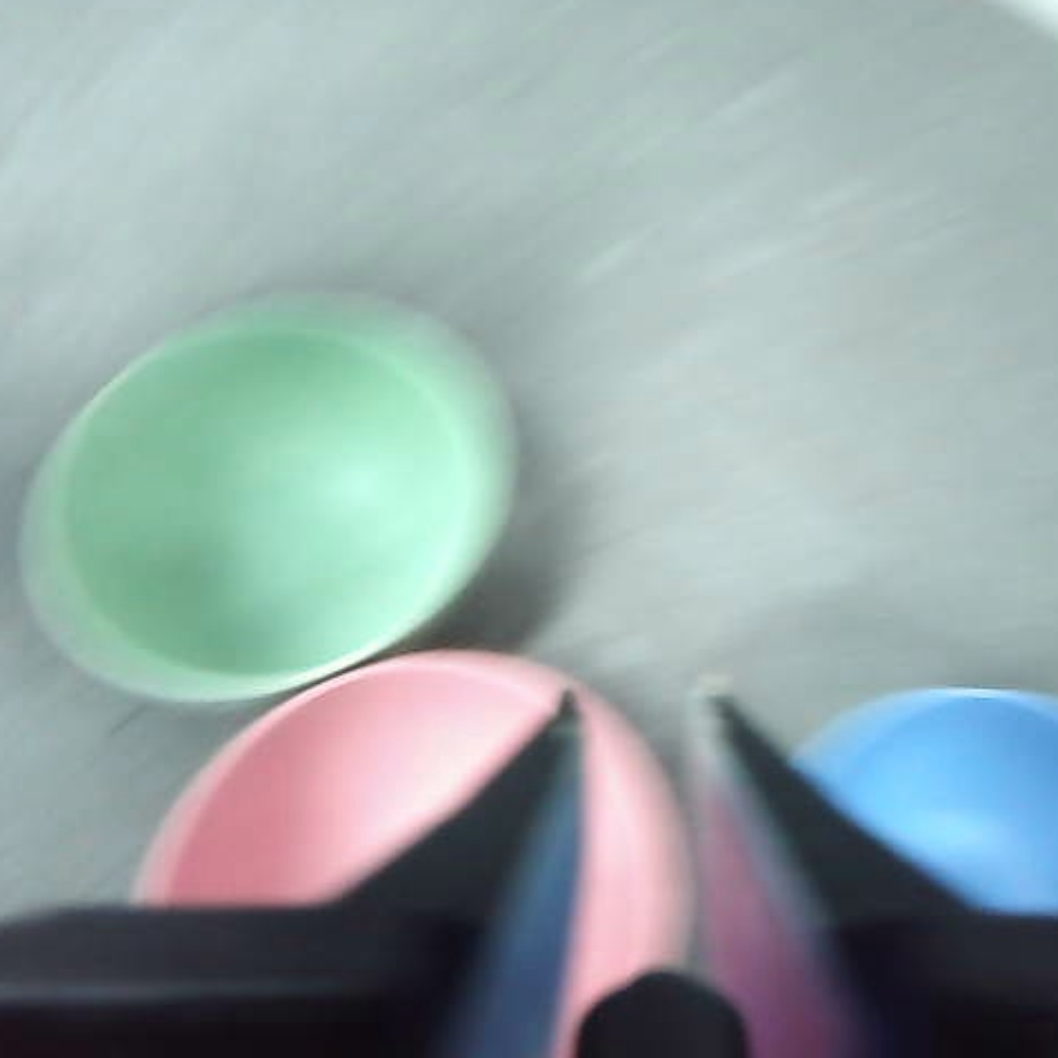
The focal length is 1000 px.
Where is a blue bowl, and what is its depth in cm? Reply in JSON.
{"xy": [1039, 807], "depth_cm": 34.9}
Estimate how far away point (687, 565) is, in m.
0.414
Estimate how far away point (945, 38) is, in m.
0.578
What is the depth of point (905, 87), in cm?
55.7
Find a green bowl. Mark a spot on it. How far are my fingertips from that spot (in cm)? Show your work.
Where the fingertips would meet: at (643, 714), depth ≈ 13.4 cm
Green bowl: at (283, 490), depth ≈ 41.3 cm
Forward = object depth - fingertip depth = 41.3 - 13.4 = 27.9 cm
Right of the fingertips ≈ -14.9 cm
Down from the fingertips ≈ -3.9 cm
Distance = √(forward² + right² + down²) = √(27.9² + (-14.9)² + (-3.9)²) = 31.9 cm
